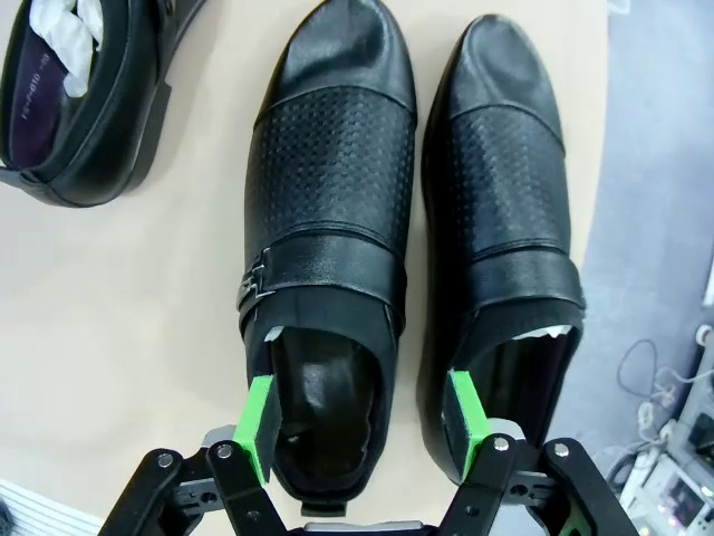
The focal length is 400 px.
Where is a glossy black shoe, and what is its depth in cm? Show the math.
Location: (330, 162)
Opposite edges: (245, 251), (402, 260)
Size in the image = √((402 − 245)² + (260 − 251)²) = 157 px
True size ≈ 7.2 cm
Depth = focal length × true size / size in the image = 400 × 7.2 / 157 = 18.3 cm
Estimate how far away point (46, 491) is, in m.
0.286
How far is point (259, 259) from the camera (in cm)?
16.8
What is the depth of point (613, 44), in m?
1.041
